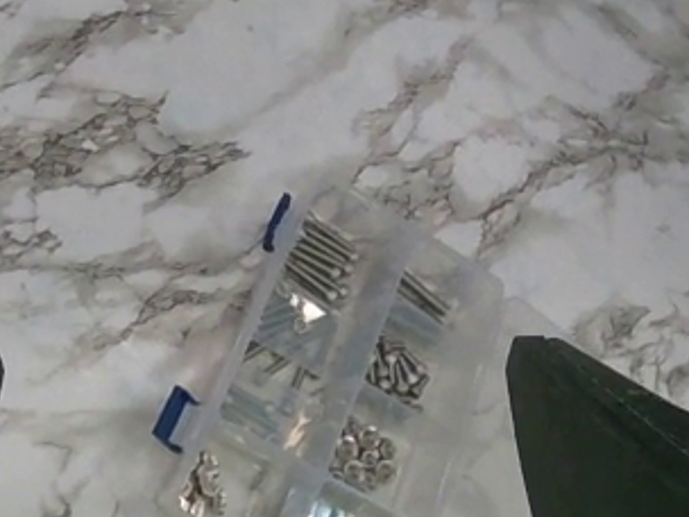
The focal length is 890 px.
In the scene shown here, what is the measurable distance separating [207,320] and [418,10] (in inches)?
10.64

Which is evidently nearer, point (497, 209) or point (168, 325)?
point (168, 325)

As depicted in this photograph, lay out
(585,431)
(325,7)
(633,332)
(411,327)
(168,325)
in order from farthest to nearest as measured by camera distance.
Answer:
(633,332) → (325,7) → (411,327) → (168,325) → (585,431)

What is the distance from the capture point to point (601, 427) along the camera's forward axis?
0.11 metres

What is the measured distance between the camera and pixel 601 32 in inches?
27.05

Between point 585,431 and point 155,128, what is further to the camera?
point 155,128

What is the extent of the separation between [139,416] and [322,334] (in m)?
0.11

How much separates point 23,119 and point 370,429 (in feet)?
0.82

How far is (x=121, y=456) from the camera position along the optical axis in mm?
433

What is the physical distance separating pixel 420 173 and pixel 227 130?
13.0 centimetres

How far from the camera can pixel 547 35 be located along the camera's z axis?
0.66 metres

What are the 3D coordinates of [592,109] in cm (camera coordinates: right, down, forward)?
(18.1, -10.9, 65.8)

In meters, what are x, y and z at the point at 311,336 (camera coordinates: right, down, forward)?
(-0.019, 0.043, 0.492)

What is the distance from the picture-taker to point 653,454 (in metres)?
0.10

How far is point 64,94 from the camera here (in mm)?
468

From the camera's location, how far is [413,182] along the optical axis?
56.4 centimetres

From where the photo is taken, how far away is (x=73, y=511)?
0.42m

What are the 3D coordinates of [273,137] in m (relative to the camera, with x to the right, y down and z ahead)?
(-0.043, -0.072, 0.523)

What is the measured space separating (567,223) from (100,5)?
0.34 m

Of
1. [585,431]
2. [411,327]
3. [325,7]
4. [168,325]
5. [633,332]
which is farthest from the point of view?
[633,332]

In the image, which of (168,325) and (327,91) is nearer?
(168,325)

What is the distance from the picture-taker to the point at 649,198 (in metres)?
0.66

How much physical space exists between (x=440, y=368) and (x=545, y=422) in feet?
1.32
